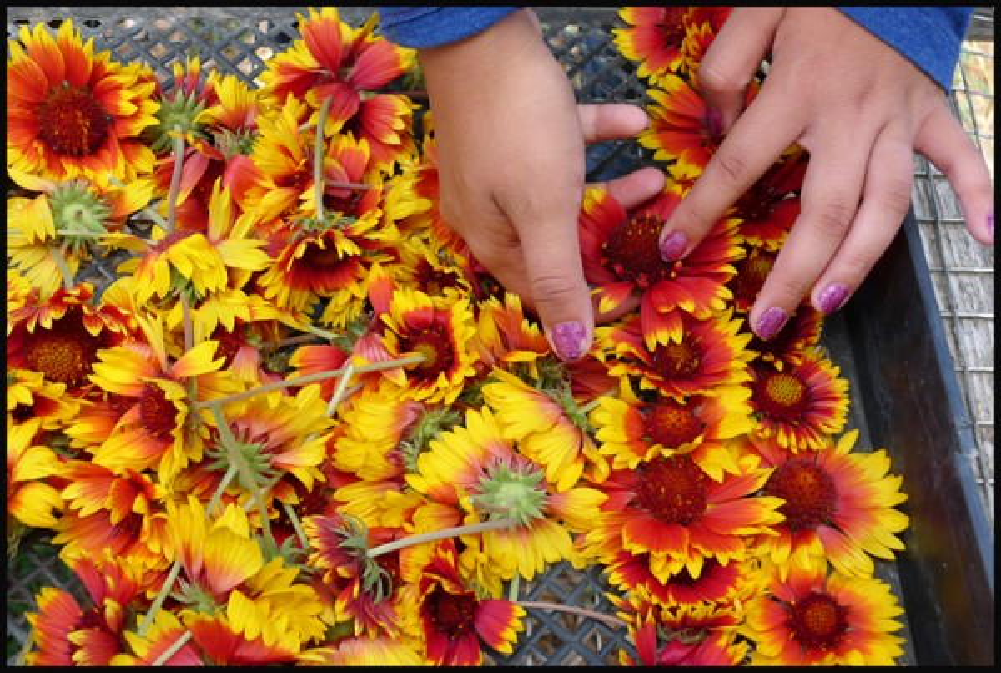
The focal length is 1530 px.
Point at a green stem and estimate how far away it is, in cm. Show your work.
Position in the image: (311, 379)
Opposite edges: (192, 404), (422, 356)
Apparent size = √((422 - 192)² + (404 - 356)²) = 235 px
Actual size ≈ 9.2 cm
Distance = focal length · actual size / apparent size = 1530 · 9.2 / 235 = 59.9 cm
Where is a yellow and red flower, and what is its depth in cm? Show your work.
Position in the image: (683, 515)
Opposite edges: (591, 525), (781, 503)
Apparent size = √((781 - 591)² + (525 - 503)²) = 191 px
Actual size ≈ 7.5 cm
Distance = focal length · actual size / apparent size = 1530 · 7.5 / 191 = 60.1 cm
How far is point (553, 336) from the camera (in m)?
0.610
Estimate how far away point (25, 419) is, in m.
0.605
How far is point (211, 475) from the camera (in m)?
0.604
